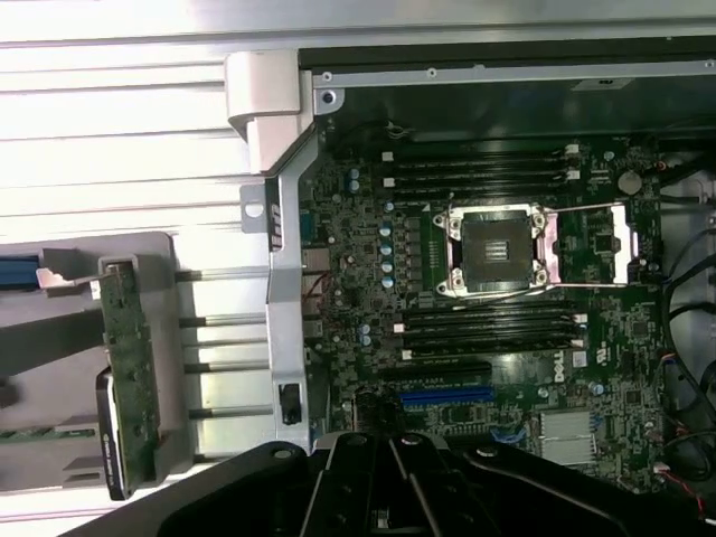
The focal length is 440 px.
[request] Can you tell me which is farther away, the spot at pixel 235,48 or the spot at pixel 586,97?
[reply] spot at pixel 235,48
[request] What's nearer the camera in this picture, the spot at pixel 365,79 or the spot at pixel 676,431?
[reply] spot at pixel 365,79
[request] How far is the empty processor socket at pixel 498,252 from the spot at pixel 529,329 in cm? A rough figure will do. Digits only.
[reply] 7
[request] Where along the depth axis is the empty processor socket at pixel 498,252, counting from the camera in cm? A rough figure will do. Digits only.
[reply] 36
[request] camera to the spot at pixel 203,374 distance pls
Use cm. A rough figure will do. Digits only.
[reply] 38
